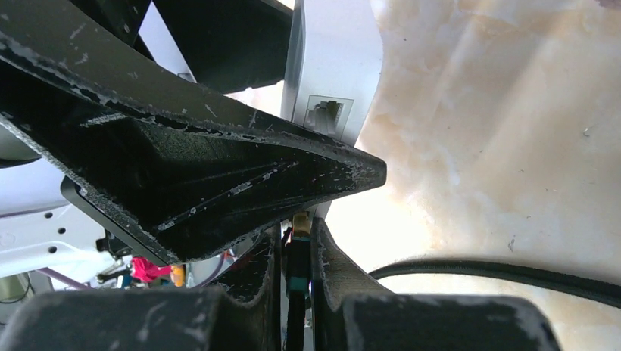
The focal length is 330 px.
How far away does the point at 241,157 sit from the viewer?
0.10m

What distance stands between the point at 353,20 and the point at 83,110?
0.07m

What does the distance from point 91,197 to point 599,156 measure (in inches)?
5.94

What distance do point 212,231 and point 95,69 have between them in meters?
0.07

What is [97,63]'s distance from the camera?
65 mm

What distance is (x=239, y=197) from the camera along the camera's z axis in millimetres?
111

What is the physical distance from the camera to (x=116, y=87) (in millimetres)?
66

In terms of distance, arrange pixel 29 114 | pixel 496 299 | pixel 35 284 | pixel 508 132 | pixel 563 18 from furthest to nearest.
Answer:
pixel 35 284, pixel 508 132, pixel 563 18, pixel 29 114, pixel 496 299

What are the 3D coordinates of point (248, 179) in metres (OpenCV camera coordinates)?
(-0.019, 0.001, 0.103)

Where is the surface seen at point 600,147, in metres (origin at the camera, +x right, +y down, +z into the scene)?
(0.094, -0.009, 0.105)

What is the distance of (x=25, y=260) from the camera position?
306 millimetres

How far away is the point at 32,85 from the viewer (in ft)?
0.21

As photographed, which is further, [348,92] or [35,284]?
[35,284]

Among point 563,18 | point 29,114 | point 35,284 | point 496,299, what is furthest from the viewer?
point 35,284

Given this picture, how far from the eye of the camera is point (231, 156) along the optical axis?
0.10 m

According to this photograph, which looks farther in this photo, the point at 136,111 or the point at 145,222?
the point at 145,222

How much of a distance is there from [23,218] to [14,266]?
1.80 inches

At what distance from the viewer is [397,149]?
181 mm

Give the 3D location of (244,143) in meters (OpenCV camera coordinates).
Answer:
(-0.019, -0.009, 0.095)

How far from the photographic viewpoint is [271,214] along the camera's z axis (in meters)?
0.12

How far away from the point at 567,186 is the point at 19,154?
0.19m

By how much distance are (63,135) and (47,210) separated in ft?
1.10
